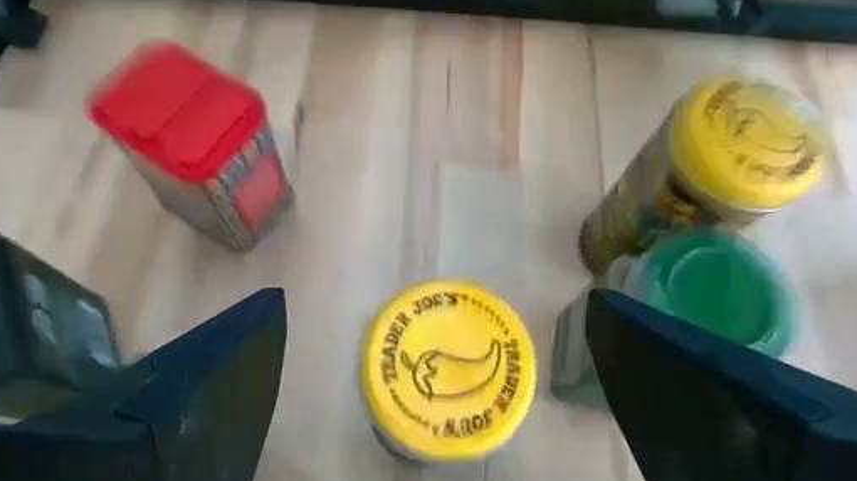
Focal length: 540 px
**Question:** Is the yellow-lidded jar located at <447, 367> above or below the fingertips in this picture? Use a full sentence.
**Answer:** In the picture, the yellow-lidded jar located at <447, 367> is below the fingertips.

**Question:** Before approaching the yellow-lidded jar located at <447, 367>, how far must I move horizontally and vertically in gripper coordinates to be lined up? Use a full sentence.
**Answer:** The in-plane displacement from the gripper axis to the yellow-lidded jar located at <447, 367> amounts to 0.2 inches to the right and 1.2 inches down.

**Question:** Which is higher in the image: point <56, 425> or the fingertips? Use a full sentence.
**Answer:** The fingertips are higher in the image.

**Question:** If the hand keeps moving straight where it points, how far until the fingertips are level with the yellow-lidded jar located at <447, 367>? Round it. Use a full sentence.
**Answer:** Depth-wise, along the approach, the yellow-lidded jar located at <447, 367> lies in front of the fingers by 1 inch.

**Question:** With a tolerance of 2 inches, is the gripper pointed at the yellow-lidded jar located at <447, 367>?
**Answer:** yes

